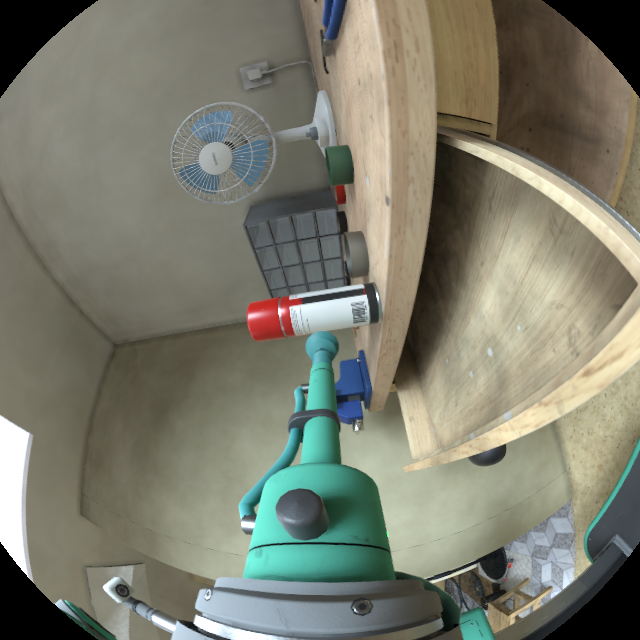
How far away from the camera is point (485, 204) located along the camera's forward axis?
0.768 ft

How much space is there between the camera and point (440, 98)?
0.148 metres

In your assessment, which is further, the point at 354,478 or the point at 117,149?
the point at 117,149

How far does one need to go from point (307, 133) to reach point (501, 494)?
4.217 ft

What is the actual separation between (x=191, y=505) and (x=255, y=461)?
0.378 meters

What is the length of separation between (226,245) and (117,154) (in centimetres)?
62.5

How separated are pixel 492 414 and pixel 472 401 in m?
0.065

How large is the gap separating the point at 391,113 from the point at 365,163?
0.110m

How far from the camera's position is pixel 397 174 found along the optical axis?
0.179m

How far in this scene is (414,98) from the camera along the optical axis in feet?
0.396

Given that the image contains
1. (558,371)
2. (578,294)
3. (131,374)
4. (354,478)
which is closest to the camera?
(354,478)

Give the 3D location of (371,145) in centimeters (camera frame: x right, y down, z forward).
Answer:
(5.5, -18.6, 19.8)

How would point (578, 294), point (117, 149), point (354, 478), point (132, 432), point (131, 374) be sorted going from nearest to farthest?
point (354, 478), point (578, 294), point (117, 149), point (132, 432), point (131, 374)

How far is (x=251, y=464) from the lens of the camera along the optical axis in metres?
0.776

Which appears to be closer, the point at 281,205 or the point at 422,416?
the point at 422,416

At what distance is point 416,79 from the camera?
10.6 cm

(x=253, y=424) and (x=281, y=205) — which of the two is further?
(x=253, y=424)

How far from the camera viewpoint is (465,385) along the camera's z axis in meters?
0.371

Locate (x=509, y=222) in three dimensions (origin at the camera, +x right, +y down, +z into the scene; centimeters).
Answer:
(22.7, -11.7, 19.9)

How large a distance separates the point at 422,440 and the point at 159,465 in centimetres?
111.5

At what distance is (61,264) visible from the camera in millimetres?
723

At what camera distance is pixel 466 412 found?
0.366m

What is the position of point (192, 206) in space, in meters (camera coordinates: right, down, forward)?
(-0.482, -0.429, 0.725)
